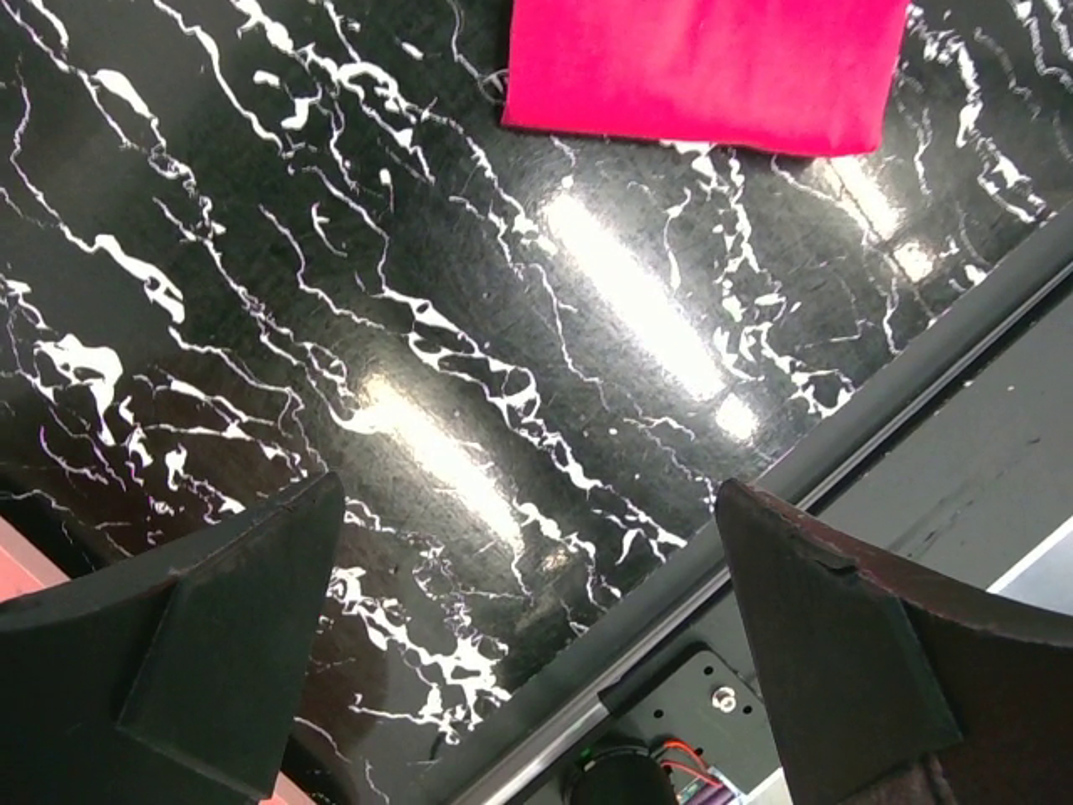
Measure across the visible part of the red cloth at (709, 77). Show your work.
Real size ≈ 17.7 cm
Opposite edges: (508, 77), (891, 77)
Size in pixels = 891 - 508 = 383 px
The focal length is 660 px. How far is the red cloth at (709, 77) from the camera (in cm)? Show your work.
Distance = focal length * real size / size in pixels = 660 * 17.7 / 383 = 30.5 cm
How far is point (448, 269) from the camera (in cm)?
33.1
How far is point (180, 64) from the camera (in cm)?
29.7
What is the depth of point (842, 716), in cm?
9.2
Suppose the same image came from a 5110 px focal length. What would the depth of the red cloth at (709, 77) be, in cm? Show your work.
Distance = focal length * real size / size in pixels = 5110 * 17.7 / 383 = 236.2 cm
